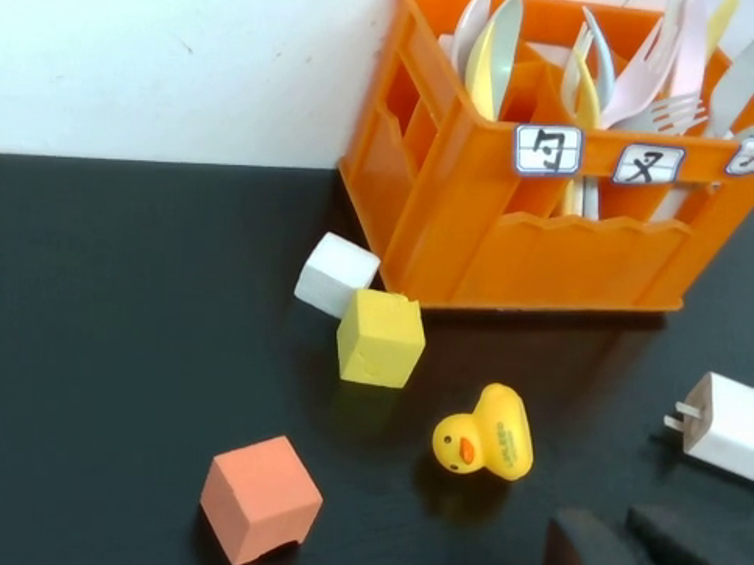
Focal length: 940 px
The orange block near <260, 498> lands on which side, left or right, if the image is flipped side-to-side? right
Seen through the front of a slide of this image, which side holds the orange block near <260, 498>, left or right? left
